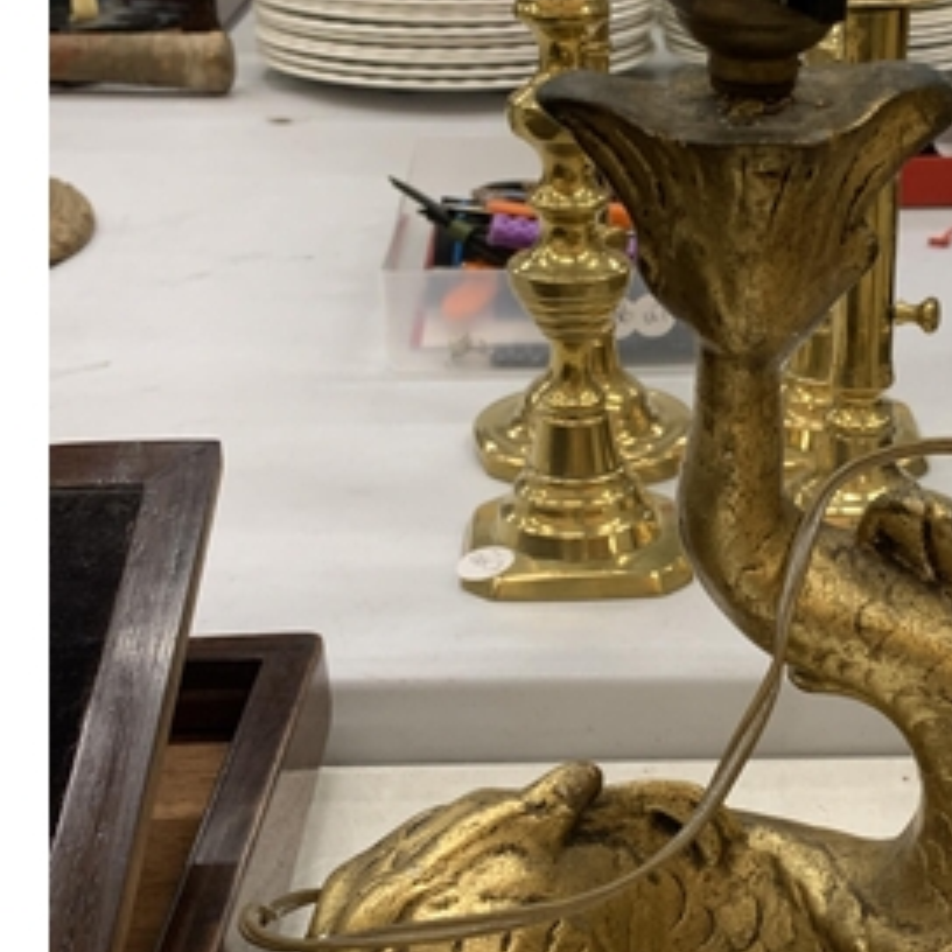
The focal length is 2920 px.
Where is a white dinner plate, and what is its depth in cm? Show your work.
Pixel: (428, 71)
Edge pixels: (267, 64), (649, 54)
Span in the image = sqrt((649 - 267)**2 + (64 - 54)**2) = 382 px
Physical span ~ 25.7 cm
Depth = focal length * physical span / span in the image = 2920 * 25.7 / 382 = 196.5 cm
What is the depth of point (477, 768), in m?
1.24
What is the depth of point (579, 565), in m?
1.31
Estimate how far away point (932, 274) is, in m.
1.69
